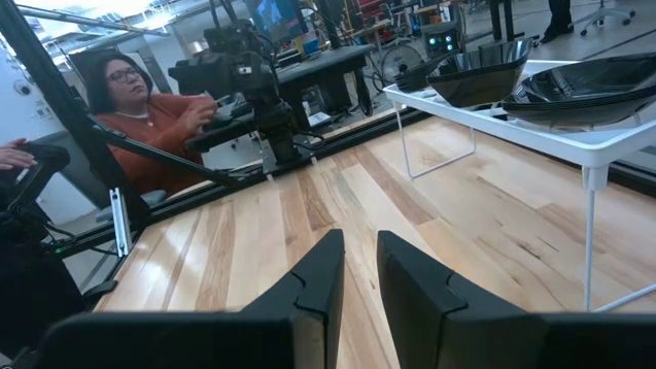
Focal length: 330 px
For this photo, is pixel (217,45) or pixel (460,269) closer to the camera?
pixel (460,269)
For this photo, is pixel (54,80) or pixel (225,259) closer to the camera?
pixel (225,259)
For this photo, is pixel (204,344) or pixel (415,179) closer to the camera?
pixel (204,344)
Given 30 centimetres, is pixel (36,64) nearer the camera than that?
No
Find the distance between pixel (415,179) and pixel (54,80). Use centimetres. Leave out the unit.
67.6
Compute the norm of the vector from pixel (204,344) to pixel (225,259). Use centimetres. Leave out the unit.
52.1
